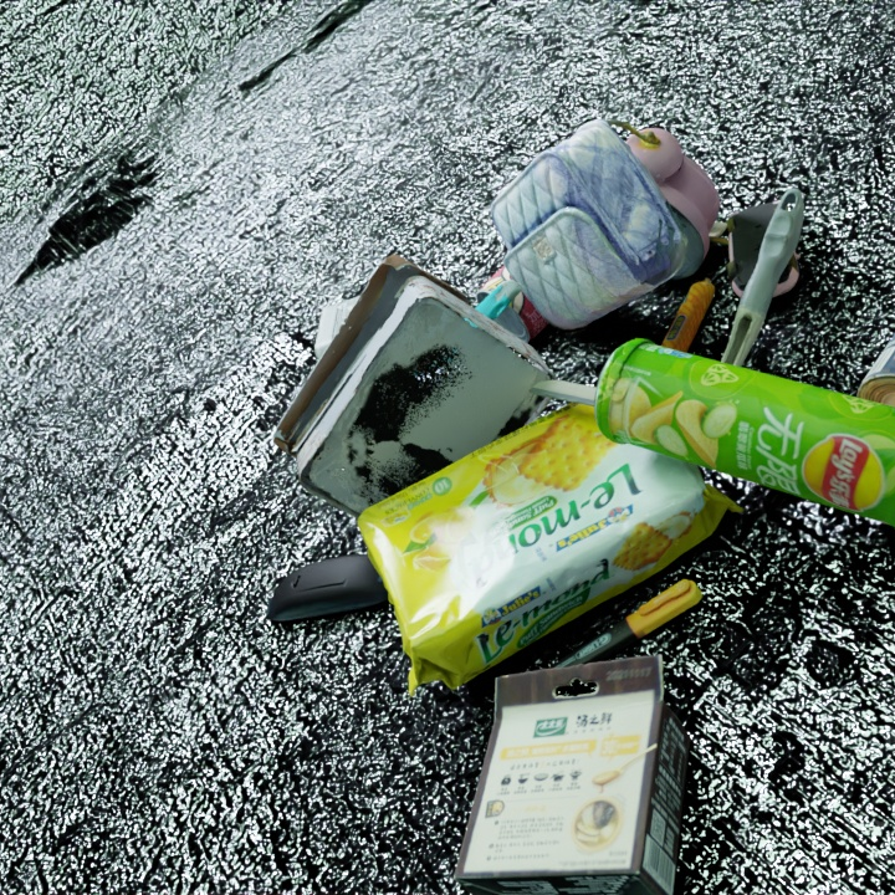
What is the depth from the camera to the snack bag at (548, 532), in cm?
78.9
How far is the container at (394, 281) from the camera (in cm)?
108.5
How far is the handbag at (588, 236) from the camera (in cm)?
92.1
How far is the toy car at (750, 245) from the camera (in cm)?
92.9
